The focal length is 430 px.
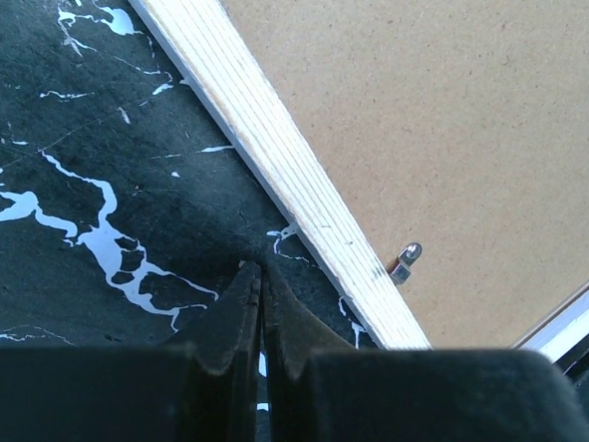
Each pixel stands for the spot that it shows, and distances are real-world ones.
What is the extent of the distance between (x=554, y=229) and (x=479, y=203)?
4.5 centimetres

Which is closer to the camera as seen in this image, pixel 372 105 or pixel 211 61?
pixel 211 61

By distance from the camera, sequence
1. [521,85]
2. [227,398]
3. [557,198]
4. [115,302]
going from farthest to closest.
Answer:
[557,198] → [521,85] → [115,302] → [227,398]

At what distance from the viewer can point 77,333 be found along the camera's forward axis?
133mm

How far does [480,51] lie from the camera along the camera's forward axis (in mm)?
144

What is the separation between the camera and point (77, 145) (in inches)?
4.47

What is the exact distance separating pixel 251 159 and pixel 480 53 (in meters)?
0.084

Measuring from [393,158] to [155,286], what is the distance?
0.090 meters

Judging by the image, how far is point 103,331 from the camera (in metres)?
0.136

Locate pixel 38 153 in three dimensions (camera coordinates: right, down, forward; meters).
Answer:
(-0.069, -0.018, 0.111)

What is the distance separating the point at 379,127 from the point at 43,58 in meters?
0.099

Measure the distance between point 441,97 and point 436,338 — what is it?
0.100m

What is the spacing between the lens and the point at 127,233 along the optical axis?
128 mm

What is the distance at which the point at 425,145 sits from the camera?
150 millimetres

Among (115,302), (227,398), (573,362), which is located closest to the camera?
(227,398)

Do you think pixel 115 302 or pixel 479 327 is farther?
pixel 479 327

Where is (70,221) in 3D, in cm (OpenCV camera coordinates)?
(-6.5, 0.0, 12.0)

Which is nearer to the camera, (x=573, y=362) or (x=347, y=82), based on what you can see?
(x=347, y=82)

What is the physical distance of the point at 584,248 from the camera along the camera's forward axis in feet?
0.654

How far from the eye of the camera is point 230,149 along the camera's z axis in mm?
131

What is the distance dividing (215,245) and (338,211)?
0.138 ft

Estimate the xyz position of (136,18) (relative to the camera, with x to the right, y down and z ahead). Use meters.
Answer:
(-0.041, -0.052, 0.108)

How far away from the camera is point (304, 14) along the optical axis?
120 millimetres
